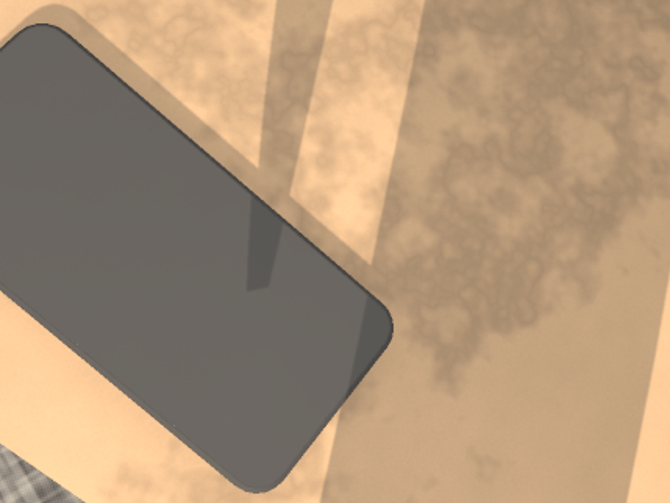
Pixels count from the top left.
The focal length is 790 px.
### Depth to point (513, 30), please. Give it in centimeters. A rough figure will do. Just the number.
30

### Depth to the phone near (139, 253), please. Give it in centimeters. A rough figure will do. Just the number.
24

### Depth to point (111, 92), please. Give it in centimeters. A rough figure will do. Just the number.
25

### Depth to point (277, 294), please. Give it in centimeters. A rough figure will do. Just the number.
25

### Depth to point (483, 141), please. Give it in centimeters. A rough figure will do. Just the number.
29

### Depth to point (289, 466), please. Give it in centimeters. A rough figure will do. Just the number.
24

